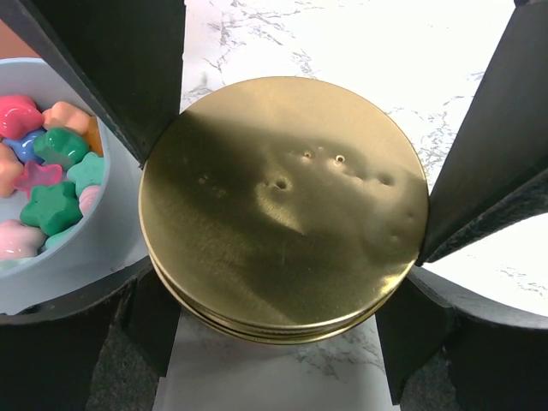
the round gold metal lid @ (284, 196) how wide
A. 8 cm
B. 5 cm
A. 8 cm

